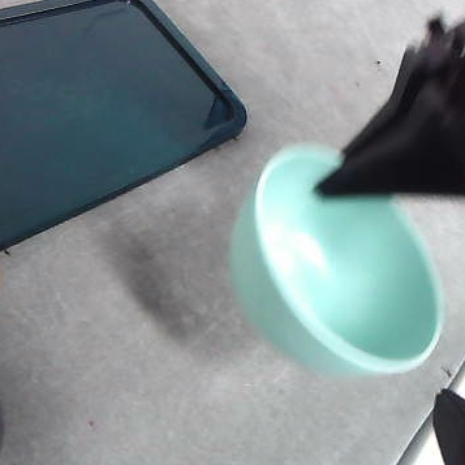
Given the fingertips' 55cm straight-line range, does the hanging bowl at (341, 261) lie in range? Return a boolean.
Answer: True
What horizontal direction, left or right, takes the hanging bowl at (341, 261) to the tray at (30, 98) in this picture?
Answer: left
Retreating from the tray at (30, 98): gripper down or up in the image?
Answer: down
